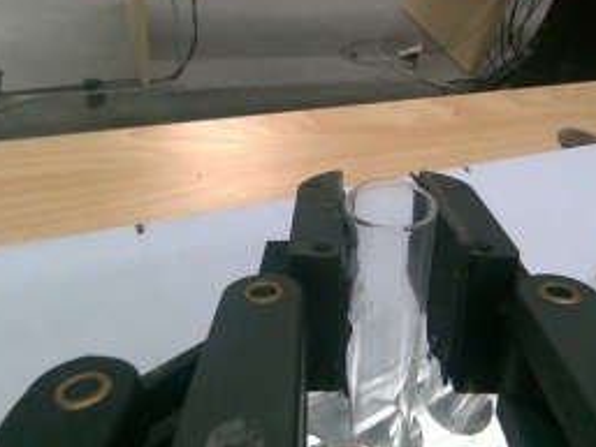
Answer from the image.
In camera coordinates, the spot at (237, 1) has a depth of 2.00 metres.
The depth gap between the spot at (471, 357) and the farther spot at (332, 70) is 1.63 metres.
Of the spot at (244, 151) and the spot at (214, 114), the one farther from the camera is the spot at (214, 114).
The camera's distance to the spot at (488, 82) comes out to 1.49 metres.
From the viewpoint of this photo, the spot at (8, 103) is 1.37 metres away.
